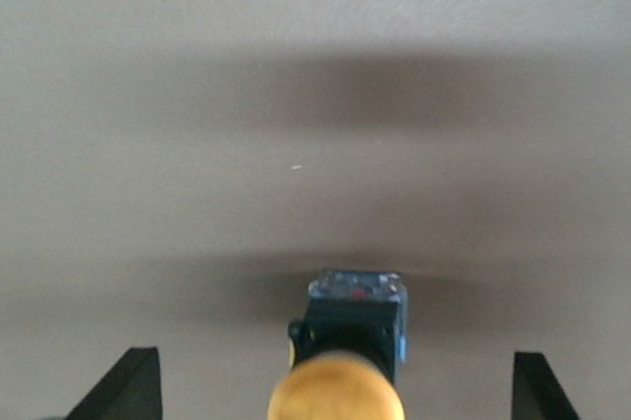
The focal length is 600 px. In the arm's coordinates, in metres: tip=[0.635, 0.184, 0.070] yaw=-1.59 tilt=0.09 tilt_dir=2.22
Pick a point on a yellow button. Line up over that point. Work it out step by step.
Yellow button: pixel (341, 397)
Spot straight below the gripper: (343, 365)
Offset right in the image ~ 0.000 m
Offset up in the image ~ -0.007 m
Image right, in the arm's axes = (cos(yaw), sin(yaw)) = (cos(-1.59), sin(-1.59)) = (-0.019, -1.000)
Image up, in the arm's axes = (-sin(yaw), cos(yaw)) = (1.000, -0.019)
Move = offset right * image right + offset up * image up = 0.000 * (-0.019, -1.000) + (-0.007) * (1.000, -0.019) = (-0.007, 0.000) m
Goal = tip + move = (0.635, 0.184) + (-0.007, 0.000) = (0.628, 0.184) m
Length of the move = sqrt((-0.007)**2 + 0.000**2) = 0.007 m
Already lined up (within 0.02 m)? 0.007 < 0.02, so yes
